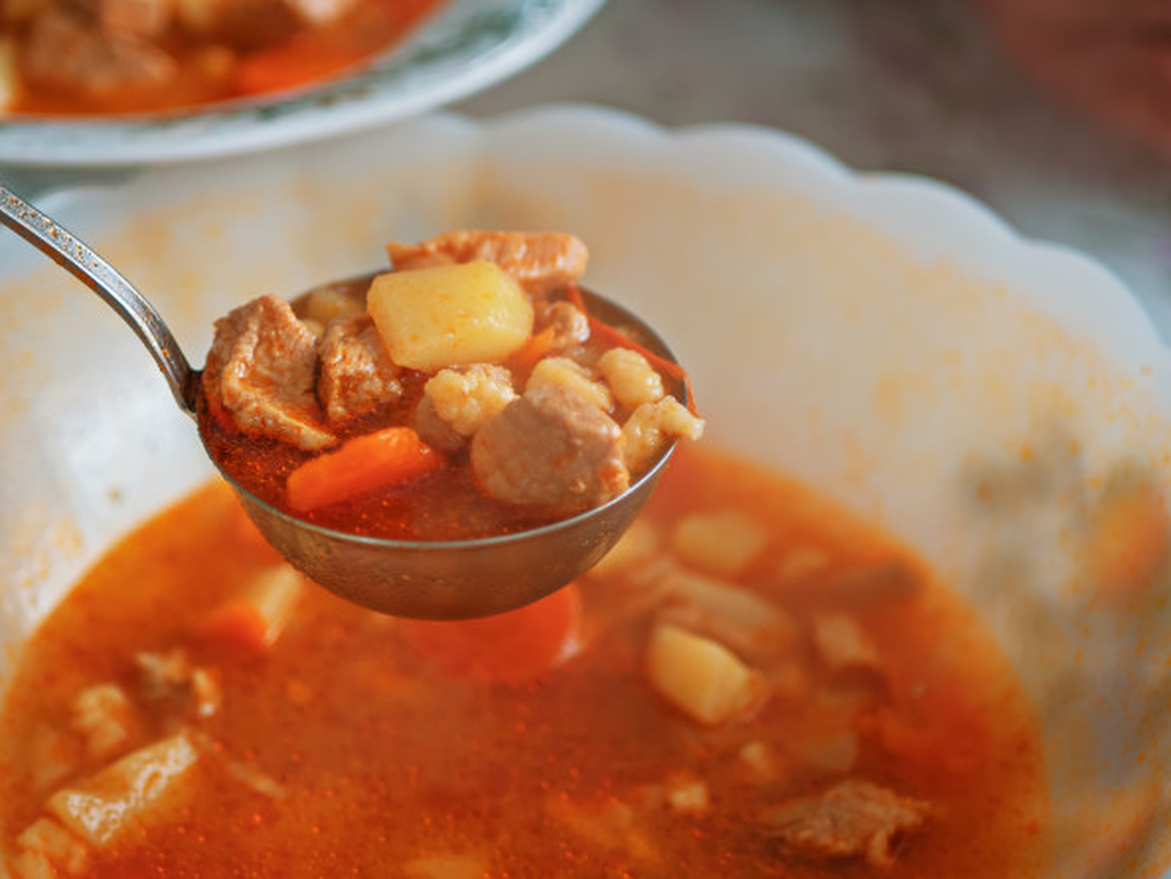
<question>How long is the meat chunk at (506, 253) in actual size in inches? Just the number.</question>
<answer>1.4</answer>
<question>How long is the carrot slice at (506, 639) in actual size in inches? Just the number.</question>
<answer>1.1</answer>
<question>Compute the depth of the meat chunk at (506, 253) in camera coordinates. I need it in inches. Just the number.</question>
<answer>15.5</answer>
